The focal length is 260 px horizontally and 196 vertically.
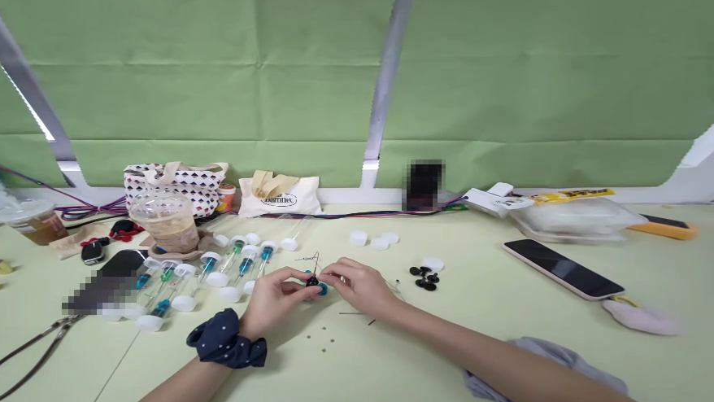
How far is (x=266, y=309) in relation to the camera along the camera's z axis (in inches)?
11.87

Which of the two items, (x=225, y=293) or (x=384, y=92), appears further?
(x=384, y=92)

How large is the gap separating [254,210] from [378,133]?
389 mm

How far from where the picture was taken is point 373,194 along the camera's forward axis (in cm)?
70.6

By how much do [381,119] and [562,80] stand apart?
31.4 centimetres

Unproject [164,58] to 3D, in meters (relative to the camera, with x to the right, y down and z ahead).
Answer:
(-0.362, -0.360, 0.434)

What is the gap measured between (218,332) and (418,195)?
3.028 ft

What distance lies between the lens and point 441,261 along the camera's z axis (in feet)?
1.730

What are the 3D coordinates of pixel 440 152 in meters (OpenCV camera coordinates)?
(0.179, -0.145, 0.651)

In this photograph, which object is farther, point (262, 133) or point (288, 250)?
point (262, 133)

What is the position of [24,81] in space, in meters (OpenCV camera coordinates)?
(-0.726, -0.355, 0.432)

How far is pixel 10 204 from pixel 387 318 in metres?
0.757

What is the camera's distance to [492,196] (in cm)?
68.7

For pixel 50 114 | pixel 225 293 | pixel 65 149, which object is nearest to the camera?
pixel 225 293

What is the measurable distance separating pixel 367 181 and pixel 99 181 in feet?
2.251

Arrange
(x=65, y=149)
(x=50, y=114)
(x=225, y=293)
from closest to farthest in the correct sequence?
(x=225, y=293)
(x=50, y=114)
(x=65, y=149)

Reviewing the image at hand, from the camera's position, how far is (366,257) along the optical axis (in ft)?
1.684

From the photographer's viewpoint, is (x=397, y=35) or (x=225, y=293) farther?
(x=397, y=35)

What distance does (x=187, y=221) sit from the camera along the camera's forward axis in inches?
16.06

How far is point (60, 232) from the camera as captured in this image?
0.435 m

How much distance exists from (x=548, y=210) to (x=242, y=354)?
0.669 meters

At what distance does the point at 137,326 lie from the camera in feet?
0.993

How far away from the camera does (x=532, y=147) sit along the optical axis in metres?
0.676
